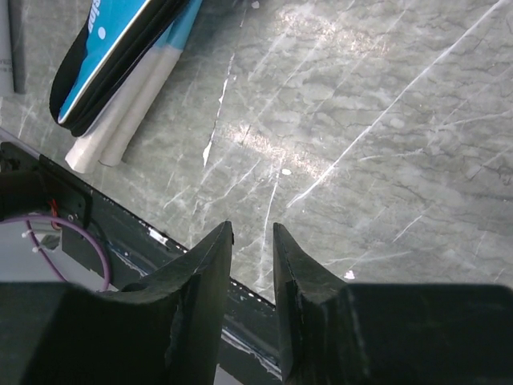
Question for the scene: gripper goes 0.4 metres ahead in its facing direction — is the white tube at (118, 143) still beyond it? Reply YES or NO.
NO
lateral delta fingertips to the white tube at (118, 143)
15.2 centimetres to the left
